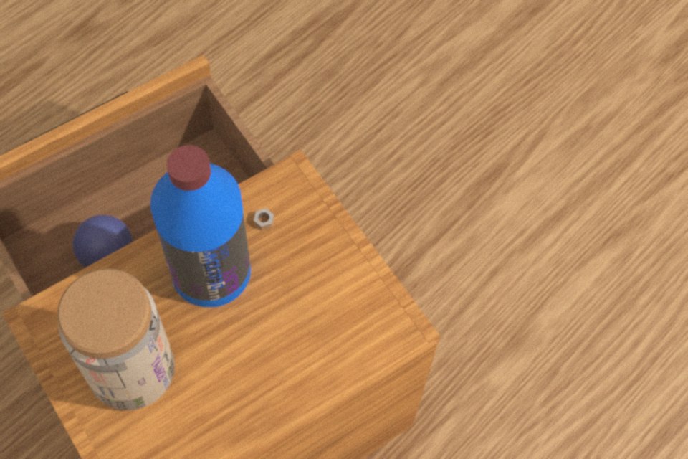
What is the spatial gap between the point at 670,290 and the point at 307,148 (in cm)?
45.2

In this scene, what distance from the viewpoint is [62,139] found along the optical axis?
95.0 centimetres

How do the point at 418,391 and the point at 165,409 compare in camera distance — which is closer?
the point at 165,409

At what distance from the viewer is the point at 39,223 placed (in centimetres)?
101.6

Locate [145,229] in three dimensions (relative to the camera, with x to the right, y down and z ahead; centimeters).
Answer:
(-19.9, 0.0, 101.6)

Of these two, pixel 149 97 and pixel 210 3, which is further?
pixel 210 3

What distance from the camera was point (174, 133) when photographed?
1.037m

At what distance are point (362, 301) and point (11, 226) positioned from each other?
0.376 metres

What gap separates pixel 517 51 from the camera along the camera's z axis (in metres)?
1.294

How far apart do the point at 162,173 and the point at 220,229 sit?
0.320 m

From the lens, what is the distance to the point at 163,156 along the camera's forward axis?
1.055m

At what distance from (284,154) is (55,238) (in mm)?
314

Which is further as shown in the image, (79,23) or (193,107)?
(79,23)

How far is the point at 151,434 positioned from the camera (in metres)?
0.805

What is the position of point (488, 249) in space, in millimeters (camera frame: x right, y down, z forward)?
(166, 23, 1163)

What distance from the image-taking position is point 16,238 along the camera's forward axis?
3.306 ft

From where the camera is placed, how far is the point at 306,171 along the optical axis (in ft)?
3.015
